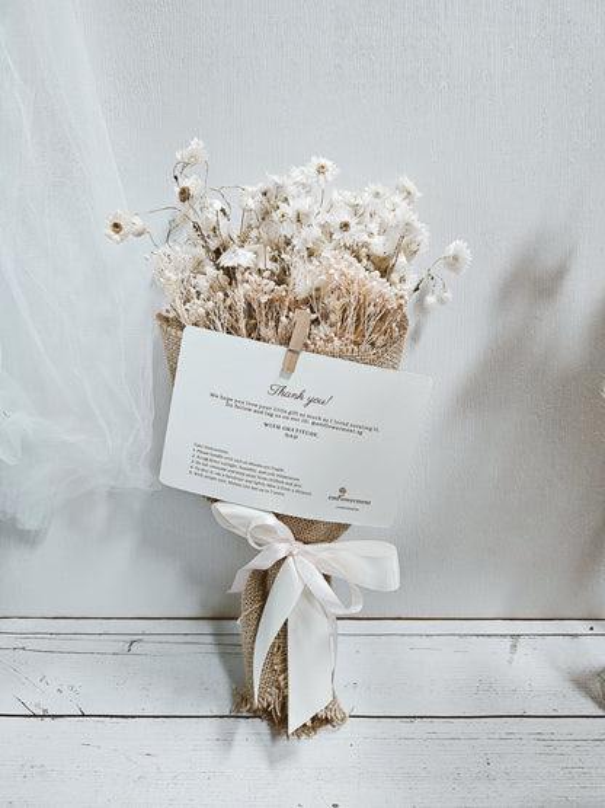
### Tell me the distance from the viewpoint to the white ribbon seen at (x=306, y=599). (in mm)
534

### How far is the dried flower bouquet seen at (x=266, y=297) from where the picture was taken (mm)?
479

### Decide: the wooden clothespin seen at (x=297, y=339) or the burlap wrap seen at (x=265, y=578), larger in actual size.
burlap wrap

